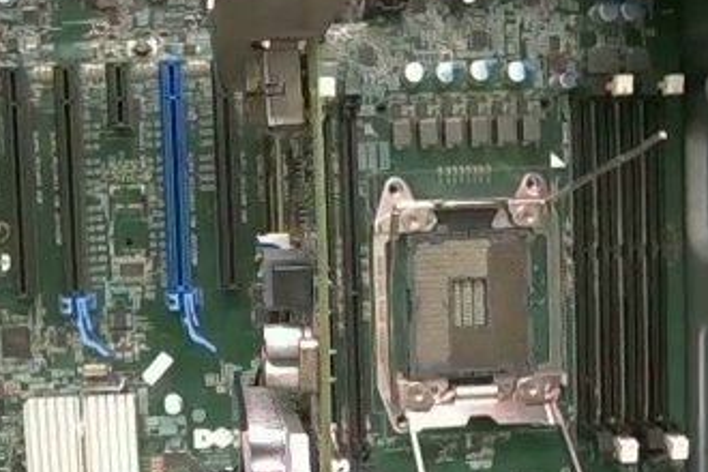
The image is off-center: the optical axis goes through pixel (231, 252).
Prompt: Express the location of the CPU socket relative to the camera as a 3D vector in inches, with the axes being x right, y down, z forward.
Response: (3.7, 0.3, 13.3)

